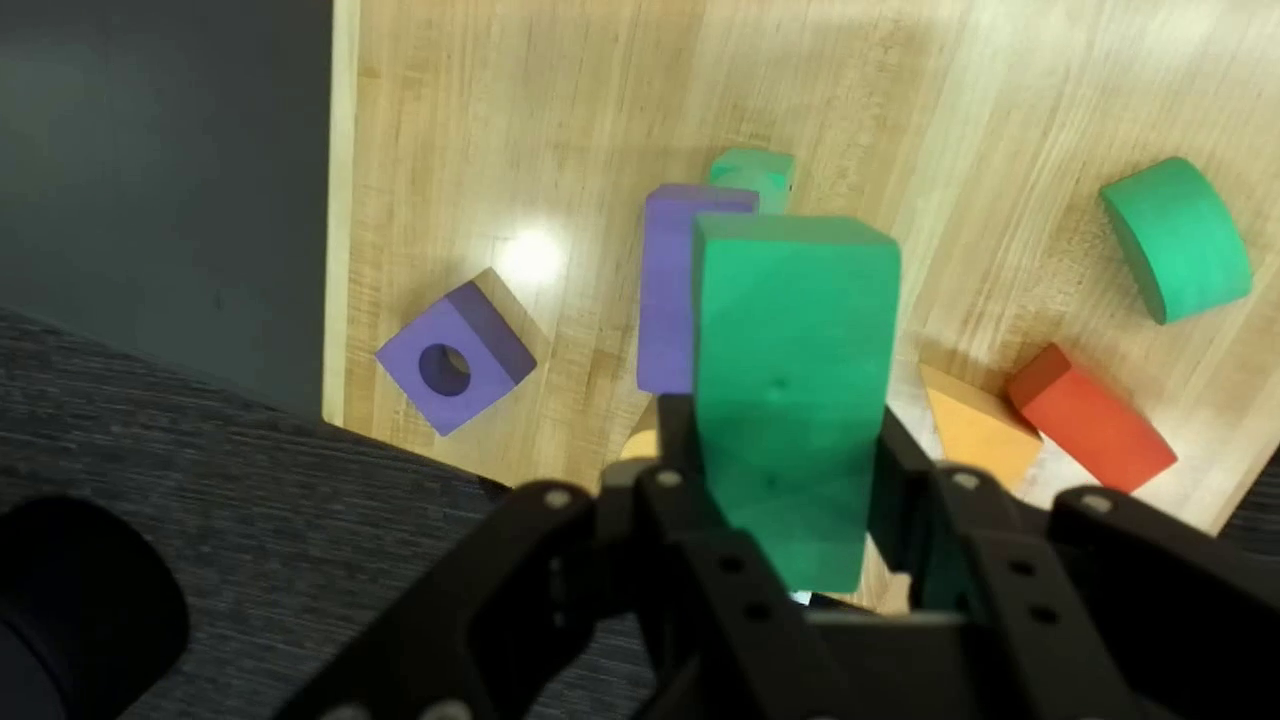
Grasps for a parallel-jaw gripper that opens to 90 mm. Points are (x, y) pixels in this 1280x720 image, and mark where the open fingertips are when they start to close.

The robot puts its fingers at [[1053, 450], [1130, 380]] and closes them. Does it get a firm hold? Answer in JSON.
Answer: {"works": true}

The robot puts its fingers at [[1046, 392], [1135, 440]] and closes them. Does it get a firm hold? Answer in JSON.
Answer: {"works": false, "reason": "too_narrow"}

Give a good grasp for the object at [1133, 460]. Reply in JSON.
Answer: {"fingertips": [[1044, 450], [1132, 373]]}

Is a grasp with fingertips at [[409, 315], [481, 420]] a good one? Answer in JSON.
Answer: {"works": true}

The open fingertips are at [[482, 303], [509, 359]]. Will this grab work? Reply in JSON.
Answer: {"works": false, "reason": "too_narrow"}

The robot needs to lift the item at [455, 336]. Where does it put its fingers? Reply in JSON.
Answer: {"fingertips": [[424, 303], [505, 403]]}

